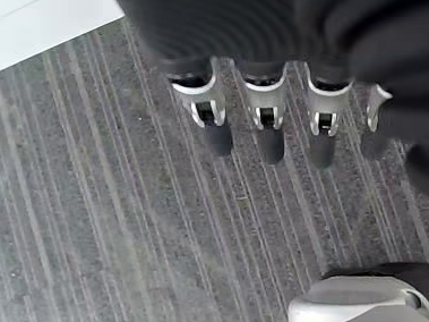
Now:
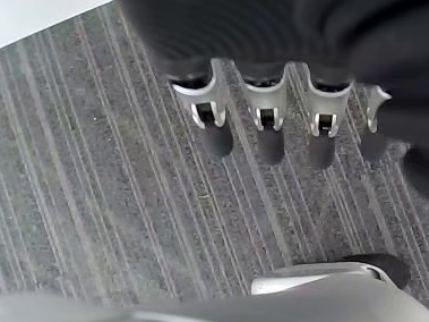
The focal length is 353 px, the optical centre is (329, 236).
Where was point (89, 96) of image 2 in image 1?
[135, 97]
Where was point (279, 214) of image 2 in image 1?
[315, 218]
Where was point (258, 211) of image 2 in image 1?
[295, 214]
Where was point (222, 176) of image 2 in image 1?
[260, 178]
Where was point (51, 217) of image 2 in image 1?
[97, 213]
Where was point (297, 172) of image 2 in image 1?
[335, 176]
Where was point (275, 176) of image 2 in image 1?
[313, 179]
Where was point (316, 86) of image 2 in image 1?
on the gripper
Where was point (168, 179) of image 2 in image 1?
[207, 180]
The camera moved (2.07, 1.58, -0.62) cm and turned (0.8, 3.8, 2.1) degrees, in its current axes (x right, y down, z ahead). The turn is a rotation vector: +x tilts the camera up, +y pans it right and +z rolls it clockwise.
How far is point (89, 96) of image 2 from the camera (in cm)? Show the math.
Match in image 1: (135, 97)
Lens distortion: small
Corrected for the turn = (135, 97) rotated by (-0.8, -3.8, -2.1) degrees = (99, 105)
Parallax in x = 99 - 89 = 10 px
Pixels from centre = 99 - 329 = -230 px
Depth = (focal length * move right - pixels from centre * move ahead) / parallax = (353 * 2.07 - (-230) * (-0.62)) / 10 = (730.71 - 142.6) / 10 = 588.11 / 10 = 58.8 cm
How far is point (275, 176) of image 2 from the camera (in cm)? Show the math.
Match in image 1: (313, 179)
Lens distortion: small
Corrected for the turn = (313, 179) rotated by (-0.8, -3.8, -2.1) degrees = (287, 185)
Parallax in x = 287 - 275 = 12 px
Pixels from centre = 287 - 329 = -42 px
Depth = (focal length * move right - pixels from centre * move ahead) / parallax = (353 * 2.07 - (-42) * (-0.62)) / 12 = (730.71 - 26.04) / 12 = 704.67 / 12 = 58.7 cm
